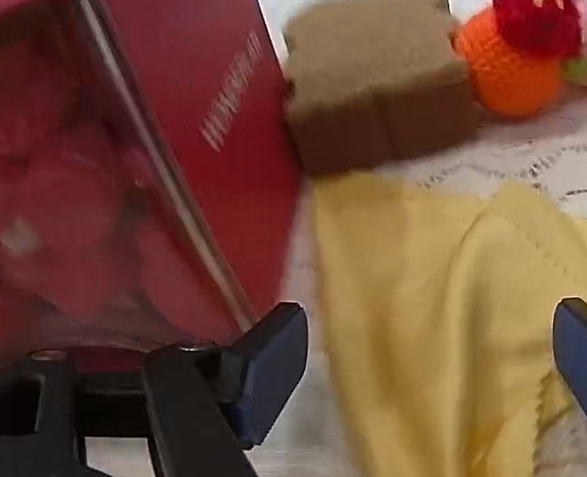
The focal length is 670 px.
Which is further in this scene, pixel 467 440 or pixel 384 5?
pixel 384 5

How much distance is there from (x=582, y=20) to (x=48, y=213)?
191 millimetres

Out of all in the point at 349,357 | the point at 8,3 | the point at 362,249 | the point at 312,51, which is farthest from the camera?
the point at 312,51

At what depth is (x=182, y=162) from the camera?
0.511 ft

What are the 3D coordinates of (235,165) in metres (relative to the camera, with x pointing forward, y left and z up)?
(0.189, 0.016, 0.020)

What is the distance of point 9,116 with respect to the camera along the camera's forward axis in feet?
0.45

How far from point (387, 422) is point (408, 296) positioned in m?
0.04

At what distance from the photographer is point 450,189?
0.22 m

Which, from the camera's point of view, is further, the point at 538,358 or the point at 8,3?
the point at 538,358

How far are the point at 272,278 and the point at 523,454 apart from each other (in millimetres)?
97

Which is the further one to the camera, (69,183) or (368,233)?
(368,233)

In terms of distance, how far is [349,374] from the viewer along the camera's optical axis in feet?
0.54

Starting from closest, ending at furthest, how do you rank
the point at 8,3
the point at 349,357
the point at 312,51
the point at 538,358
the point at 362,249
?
1. the point at 8,3
2. the point at 538,358
3. the point at 349,357
4. the point at 362,249
5. the point at 312,51

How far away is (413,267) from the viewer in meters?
0.19

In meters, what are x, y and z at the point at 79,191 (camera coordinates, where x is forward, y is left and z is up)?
(0.154, 0.051, 0.010)

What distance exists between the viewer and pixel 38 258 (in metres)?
0.17

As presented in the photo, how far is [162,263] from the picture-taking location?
0.17 metres

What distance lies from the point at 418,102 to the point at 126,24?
12.2cm

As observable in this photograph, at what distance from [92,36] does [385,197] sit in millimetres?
124

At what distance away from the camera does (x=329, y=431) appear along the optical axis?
0.16 metres

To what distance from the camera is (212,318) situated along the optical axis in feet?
0.58

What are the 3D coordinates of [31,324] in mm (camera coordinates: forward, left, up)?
(185, 77, -26)

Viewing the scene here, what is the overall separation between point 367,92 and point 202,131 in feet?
0.26
